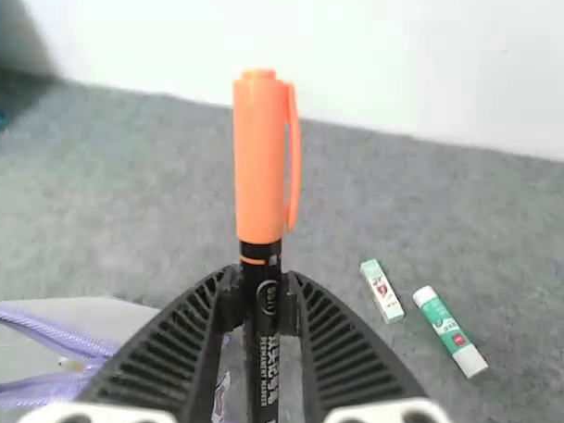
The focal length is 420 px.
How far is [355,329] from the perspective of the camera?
102 mm

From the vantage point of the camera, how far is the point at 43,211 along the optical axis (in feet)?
1.546

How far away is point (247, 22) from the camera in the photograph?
0.461 metres

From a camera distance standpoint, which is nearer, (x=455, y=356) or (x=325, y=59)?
(x=455, y=356)

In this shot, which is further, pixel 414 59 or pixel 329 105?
pixel 329 105

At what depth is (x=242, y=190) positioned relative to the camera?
0.115m

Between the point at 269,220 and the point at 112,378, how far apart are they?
0.178 feet

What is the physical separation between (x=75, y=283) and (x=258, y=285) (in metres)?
0.355

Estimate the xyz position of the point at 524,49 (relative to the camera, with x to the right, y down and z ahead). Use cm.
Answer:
(23.7, -15.9, 40.5)

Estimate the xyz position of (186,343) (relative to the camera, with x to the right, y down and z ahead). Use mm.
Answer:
(-22, 31, 98)

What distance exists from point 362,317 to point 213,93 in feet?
1.137

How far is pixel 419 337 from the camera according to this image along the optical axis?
0.369 m

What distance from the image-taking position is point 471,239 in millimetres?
427

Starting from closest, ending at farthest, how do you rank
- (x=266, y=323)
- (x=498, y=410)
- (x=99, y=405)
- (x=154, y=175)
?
(x=99, y=405)
(x=266, y=323)
(x=498, y=410)
(x=154, y=175)

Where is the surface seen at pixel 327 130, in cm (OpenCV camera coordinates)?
(5.8, -10.2, 52.9)

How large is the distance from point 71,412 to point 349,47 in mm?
448

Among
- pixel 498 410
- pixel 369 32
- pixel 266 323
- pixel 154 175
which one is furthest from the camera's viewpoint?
pixel 154 175

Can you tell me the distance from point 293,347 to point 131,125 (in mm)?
359

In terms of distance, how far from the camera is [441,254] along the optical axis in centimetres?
41.8

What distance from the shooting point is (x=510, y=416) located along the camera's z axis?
1.078 feet

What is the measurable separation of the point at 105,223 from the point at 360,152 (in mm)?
303

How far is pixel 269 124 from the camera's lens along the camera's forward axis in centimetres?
10.7

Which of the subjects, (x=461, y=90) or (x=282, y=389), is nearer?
(x=282, y=389)
